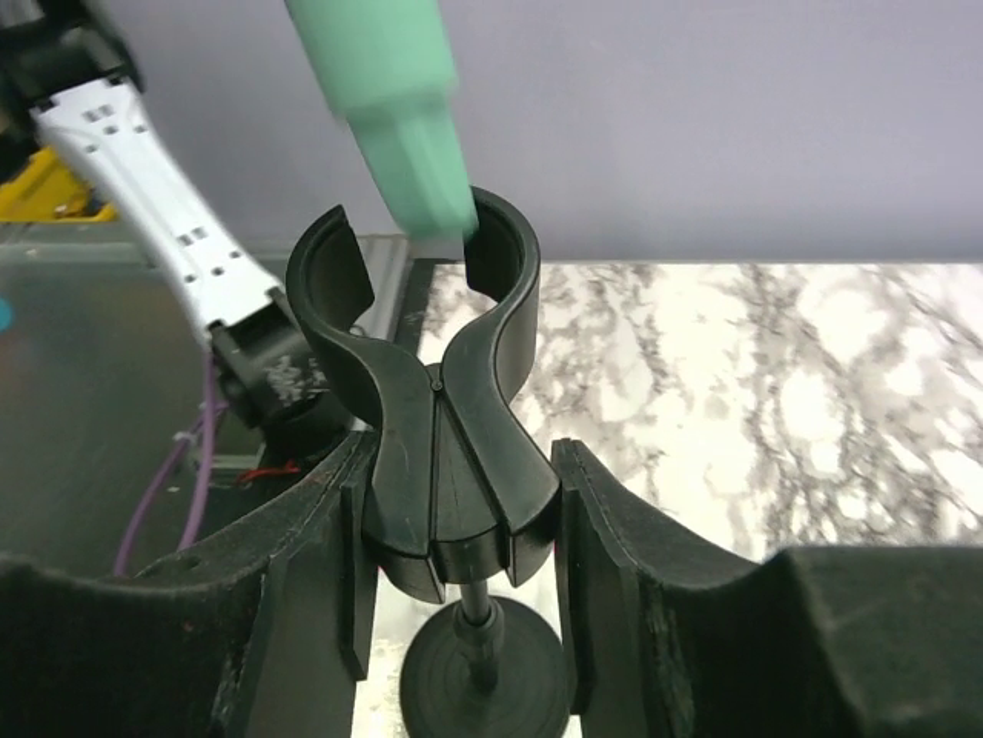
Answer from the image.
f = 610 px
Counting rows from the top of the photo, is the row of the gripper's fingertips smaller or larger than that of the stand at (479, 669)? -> The row number is smaller for the gripper's fingertips.
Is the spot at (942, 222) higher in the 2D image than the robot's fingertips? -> Yes.
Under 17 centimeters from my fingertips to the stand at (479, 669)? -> no
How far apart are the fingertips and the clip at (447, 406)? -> The fingertips are 2.7 centimeters from the clip at (447, 406).
